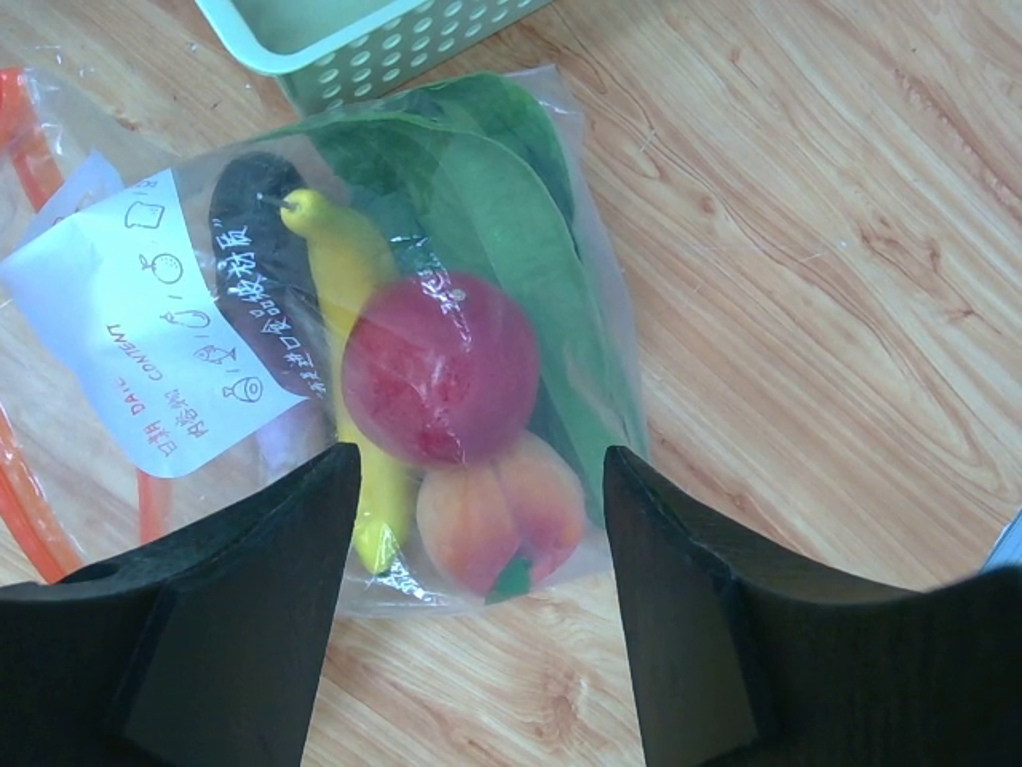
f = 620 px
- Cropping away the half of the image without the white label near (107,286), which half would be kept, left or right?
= left
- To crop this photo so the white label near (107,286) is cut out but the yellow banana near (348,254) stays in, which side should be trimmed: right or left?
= left
